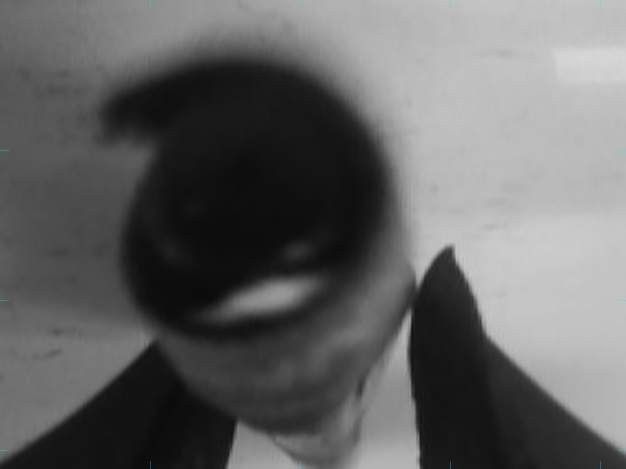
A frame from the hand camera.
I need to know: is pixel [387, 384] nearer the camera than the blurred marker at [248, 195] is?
no
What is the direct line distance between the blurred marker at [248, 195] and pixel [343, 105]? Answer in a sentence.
Going straight from the blurred marker at [248, 195] to pixel [343, 105] covers 19 millimetres.
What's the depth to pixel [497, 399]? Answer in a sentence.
Seen from the camera, pixel [497, 399] lies at a depth of 91 millimetres.
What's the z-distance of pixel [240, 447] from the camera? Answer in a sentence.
Looking through the camera, pixel [240, 447] is about 189 millimetres away.
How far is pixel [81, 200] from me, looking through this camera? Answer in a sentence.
In camera coordinates, pixel [81, 200] has a depth of 121 millimetres.
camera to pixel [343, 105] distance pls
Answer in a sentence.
The camera is separated from pixel [343, 105] by 108 millimetres.
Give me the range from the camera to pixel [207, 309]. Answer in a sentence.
From the viewpoint of this photo, pixel [207, 309] is 102 millimetres away.
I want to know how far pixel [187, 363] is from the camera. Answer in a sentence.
The z-distance from the camera to pixel [187, 363] is 103 millimetres.
